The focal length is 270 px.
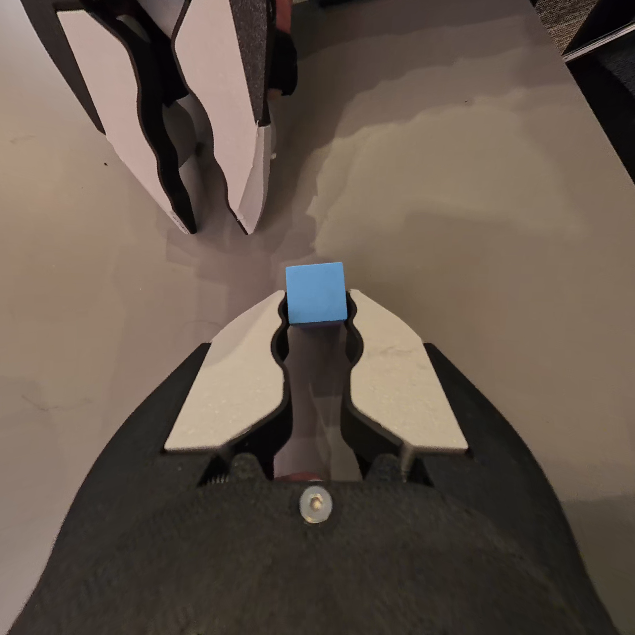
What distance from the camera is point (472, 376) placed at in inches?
6.22

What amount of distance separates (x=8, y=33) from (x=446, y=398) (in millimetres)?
357

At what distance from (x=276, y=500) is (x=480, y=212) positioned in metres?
0.191

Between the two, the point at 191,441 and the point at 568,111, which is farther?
the point at 568,111

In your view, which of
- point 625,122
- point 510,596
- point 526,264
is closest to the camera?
point 510,596

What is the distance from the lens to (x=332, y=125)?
17.8 centimetres

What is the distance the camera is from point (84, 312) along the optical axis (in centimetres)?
16.6

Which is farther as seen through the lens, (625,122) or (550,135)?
(625,122)

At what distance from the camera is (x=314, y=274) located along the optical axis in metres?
0.115

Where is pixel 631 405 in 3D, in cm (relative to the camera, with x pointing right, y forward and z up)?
(17.9, 15.4, -5.0)

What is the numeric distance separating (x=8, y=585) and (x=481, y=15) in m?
0.455

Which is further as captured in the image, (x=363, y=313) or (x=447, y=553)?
(x=363, y=313)

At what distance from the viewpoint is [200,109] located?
0.596 ft

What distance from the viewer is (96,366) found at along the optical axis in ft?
0.533

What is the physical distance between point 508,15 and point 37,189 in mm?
338

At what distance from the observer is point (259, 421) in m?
0.067

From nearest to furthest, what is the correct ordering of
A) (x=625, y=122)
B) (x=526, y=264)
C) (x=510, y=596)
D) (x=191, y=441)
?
(x=510, y=596) → (x=191, y=441) → (x=526, y=264) → (x=625, y=122)

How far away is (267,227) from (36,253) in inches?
5.79

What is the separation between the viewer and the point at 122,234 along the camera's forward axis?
0.172 meters

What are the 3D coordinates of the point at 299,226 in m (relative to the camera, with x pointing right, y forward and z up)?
(-0.012, 0.171, 0.058)

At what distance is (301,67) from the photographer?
0.601 feet

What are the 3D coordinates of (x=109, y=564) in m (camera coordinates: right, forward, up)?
(-0.032, 0.042, -0.038)

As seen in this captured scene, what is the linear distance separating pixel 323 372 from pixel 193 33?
160 millimetres
